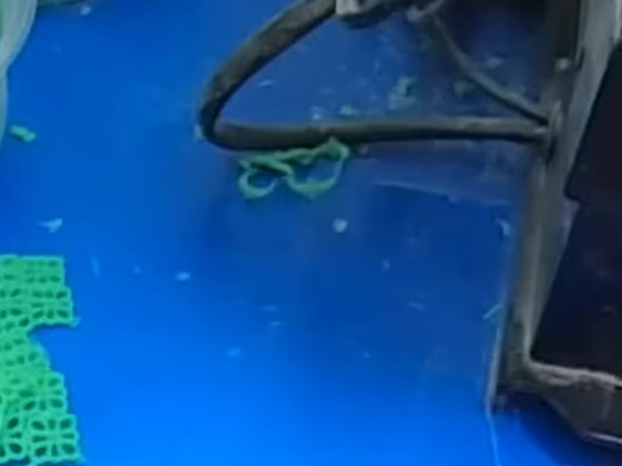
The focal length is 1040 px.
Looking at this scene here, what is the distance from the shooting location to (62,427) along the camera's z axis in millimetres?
257

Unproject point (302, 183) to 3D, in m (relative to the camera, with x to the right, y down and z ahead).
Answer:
(-0.003, -0.014, 0.316)

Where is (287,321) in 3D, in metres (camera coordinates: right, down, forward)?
(-0.007, 0.025, 0.290)

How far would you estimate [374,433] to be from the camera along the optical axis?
26.7 centimetres

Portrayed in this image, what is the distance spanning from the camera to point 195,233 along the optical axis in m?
0.31

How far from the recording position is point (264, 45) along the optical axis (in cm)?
28.2

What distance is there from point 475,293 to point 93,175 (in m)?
0.12

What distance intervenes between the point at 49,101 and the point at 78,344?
0.11 m

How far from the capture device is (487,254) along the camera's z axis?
1.006 ft

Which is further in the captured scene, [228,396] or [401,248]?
[401,248]

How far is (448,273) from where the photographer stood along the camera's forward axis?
0.993ft

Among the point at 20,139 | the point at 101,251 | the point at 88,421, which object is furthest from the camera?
the point at 20,139

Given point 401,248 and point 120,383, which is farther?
point 401,248

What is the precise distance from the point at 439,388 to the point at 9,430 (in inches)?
4.40

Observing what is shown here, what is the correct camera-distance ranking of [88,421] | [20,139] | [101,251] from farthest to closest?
[20,139] > [101,251] > [88,421]

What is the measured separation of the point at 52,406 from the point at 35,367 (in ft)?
0.04

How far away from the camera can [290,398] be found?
0.897 ft

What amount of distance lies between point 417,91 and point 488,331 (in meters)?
0.10

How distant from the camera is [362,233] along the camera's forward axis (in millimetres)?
314

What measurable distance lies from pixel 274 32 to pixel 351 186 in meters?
0.06

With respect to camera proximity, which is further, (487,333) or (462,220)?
(462,220)

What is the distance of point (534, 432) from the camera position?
0.878ft

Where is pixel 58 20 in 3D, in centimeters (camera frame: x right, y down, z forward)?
(-9.3, -7.7, 38.4)
